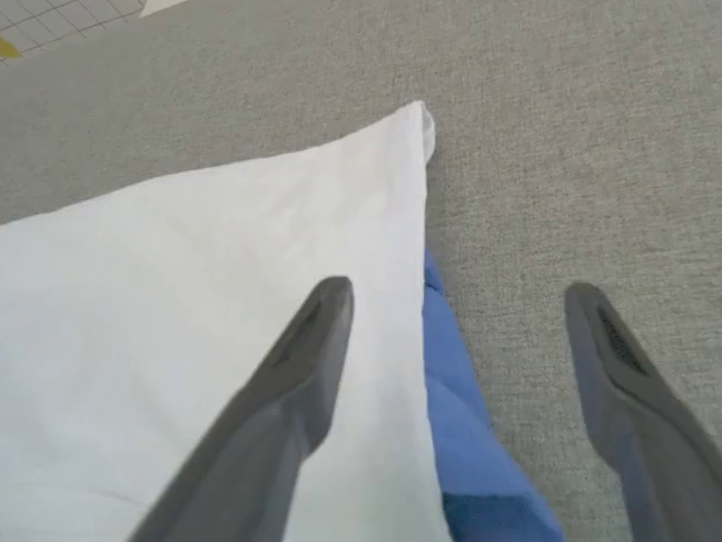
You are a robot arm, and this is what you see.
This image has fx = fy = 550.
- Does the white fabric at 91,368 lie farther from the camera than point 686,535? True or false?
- True.
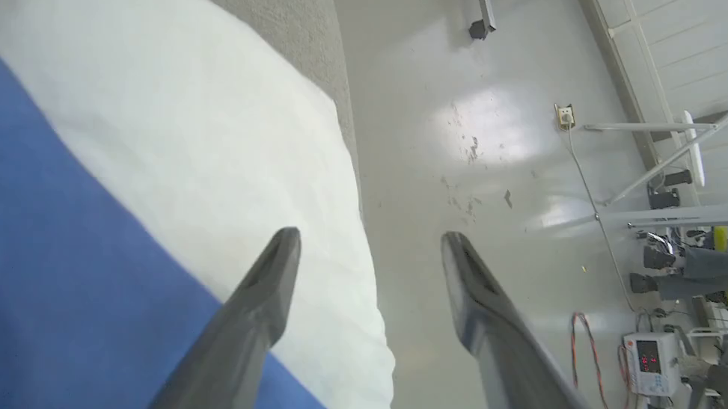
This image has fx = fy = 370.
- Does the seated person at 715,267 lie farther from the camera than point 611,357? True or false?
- True.
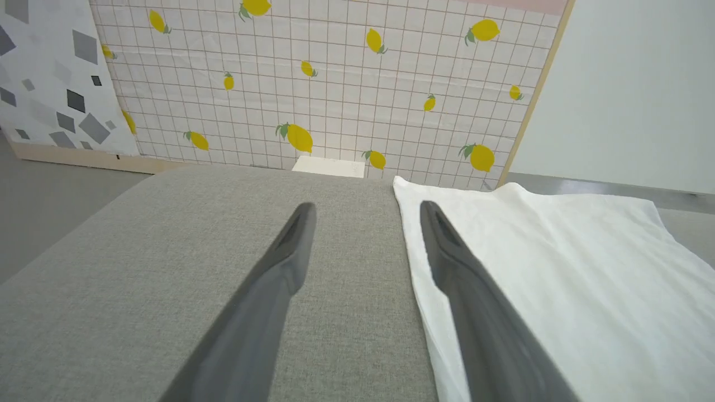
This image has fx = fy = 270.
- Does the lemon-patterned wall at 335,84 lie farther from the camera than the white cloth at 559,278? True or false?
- True.
